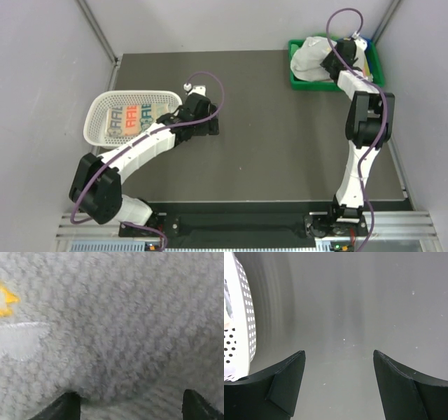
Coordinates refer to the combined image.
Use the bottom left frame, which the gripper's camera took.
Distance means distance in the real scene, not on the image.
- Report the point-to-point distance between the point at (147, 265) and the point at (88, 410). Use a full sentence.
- The actual distance between the point at (147, 265) and the point at (88, 410) is close to 6.7 cm.
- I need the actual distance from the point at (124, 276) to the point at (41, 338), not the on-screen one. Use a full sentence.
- The point at (124, 276) and the point at (41, 338) are 4.1 cm apart.
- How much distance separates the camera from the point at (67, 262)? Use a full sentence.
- Looking through the camera, the point at (67, 262) is about 13.6 cm away.
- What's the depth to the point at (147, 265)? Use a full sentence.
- The estimated depth of the point at (147, 265) from the camera is 13.7 cm.
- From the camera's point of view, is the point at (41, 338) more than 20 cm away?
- no
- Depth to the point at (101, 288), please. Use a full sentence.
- Relative to the camera, the point at (101, 288) sits at a depth of 13.7 cm.
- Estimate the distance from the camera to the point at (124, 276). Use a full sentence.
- Along the camera's viewing axis, the point at (124, 276) is 13.7 cm out.
